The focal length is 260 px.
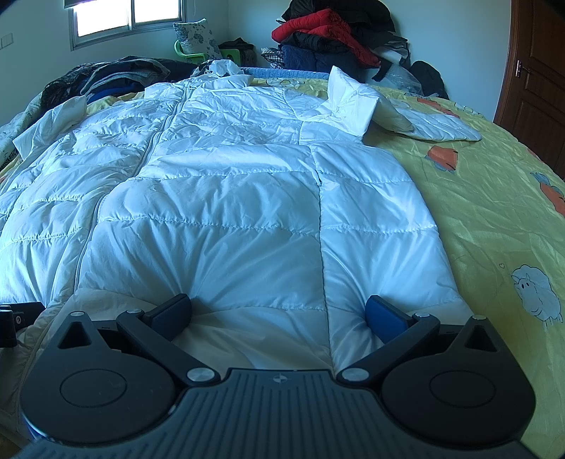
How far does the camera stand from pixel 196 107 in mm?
393

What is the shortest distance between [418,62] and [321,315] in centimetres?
214.6

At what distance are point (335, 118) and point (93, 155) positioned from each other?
31.7 cm

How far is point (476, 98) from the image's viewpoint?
1362mm

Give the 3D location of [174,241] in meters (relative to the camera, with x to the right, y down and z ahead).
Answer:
(-0.068, 0.003, 0.160)

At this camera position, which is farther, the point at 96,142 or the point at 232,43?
the point at 232,43

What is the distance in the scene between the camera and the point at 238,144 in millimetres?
253

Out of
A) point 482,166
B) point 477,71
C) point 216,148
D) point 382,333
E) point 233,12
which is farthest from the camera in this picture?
point 233,12

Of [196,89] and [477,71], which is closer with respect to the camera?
[196,89]

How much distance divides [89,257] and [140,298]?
0.170 ft

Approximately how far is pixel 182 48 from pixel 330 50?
1256mm

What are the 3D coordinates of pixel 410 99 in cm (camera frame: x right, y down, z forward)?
(33.7, -35.7, 56.2)

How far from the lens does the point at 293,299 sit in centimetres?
14.4

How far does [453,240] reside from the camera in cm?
17.6

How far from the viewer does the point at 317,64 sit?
130.1 cm

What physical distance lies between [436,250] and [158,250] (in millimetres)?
184

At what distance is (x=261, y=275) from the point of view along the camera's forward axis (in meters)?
0.15

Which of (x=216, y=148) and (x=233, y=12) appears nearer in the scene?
(x=216, y=148)

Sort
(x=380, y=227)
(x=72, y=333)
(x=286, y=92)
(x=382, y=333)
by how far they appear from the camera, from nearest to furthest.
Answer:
(x=72, y=333), (x=382, y=333), (x=380, y=227), (x=286, y=92)

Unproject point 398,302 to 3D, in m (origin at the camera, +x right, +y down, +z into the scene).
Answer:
(0.070, 0.040, 0.144)

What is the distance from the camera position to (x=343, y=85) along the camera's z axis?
1.094 feet

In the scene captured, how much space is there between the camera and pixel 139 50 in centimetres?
155.9

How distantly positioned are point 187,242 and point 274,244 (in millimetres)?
56
